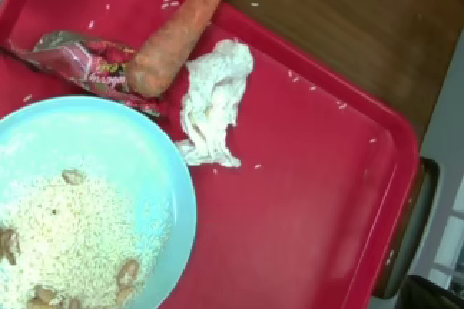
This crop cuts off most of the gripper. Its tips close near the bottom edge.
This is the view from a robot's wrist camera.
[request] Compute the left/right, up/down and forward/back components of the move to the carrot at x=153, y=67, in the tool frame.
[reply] 14 millimetres to the left, 31 millimetres down, 252 millimetres forward
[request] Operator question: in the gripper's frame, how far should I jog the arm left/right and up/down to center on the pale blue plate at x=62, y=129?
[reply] 81 millimetres to the left, 74 millimetres down
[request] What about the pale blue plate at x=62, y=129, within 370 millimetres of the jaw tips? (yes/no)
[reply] yes
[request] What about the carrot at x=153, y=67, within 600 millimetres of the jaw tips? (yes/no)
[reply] yes
